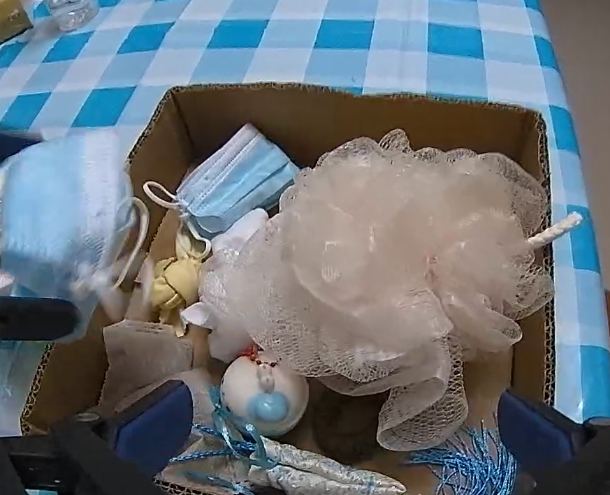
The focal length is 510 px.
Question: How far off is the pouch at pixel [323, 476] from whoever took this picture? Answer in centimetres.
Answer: 22.5 cm

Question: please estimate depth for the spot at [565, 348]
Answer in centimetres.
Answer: 29.5 cm

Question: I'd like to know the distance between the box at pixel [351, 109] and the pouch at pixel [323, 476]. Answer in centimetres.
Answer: 22.6 cm

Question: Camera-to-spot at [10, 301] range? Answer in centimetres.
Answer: 14.5 cm

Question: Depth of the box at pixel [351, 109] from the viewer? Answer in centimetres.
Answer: 33.4 cm

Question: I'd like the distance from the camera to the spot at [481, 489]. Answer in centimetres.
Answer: 23.4 cm

